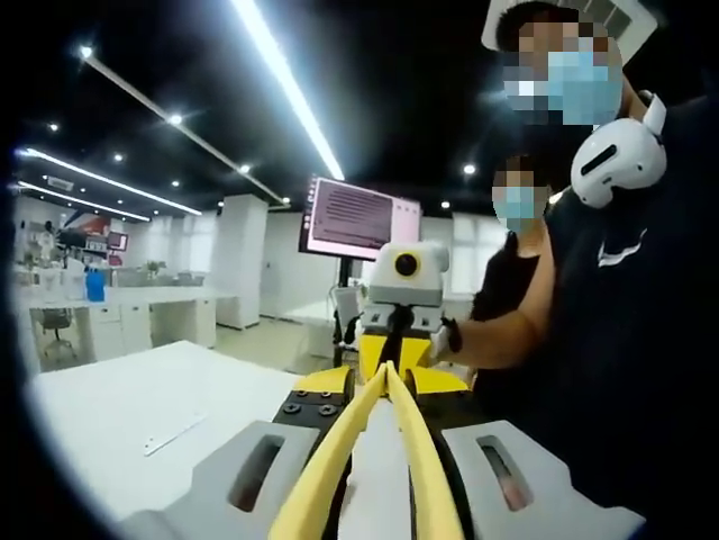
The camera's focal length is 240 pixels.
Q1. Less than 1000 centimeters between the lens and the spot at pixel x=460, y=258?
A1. yes

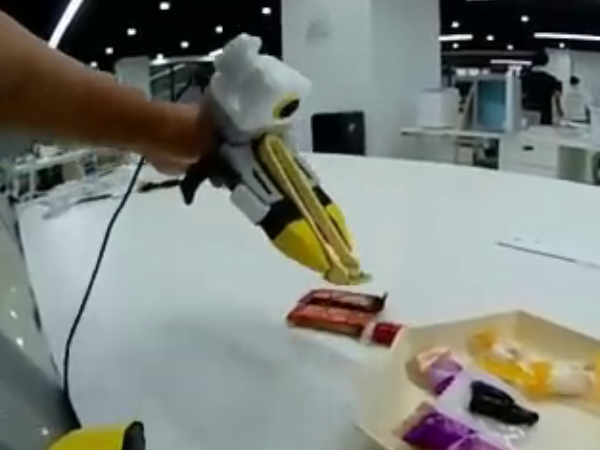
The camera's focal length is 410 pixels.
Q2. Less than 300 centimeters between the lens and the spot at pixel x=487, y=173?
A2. yes

